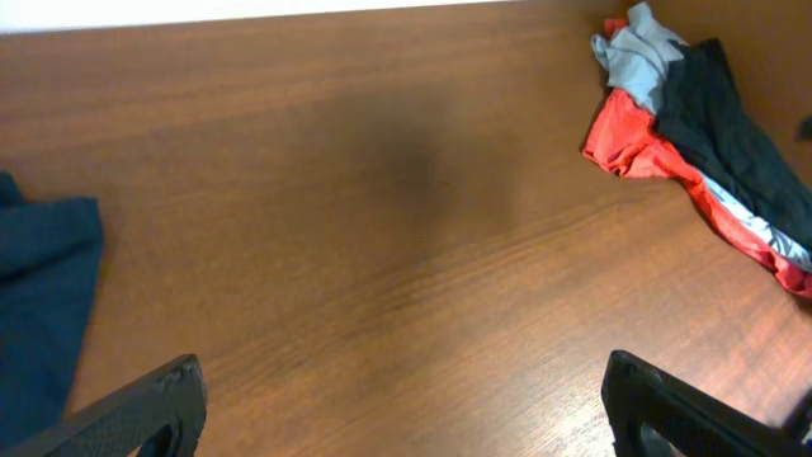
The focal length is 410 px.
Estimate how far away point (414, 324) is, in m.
0.404
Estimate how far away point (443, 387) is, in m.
0.386
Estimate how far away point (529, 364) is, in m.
0.424
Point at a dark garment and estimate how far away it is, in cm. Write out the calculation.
Position in the image: (720, 141)
Edges: (673, 62), (773, 227)
Apparent size = √((773 - 673)² + (227 - 62)²) = 193 px
Physical size ≈ 31.7 cm
Depth = focal length · physical size / apparent size = 410 · 31.7 / 193 = 67.3 cm
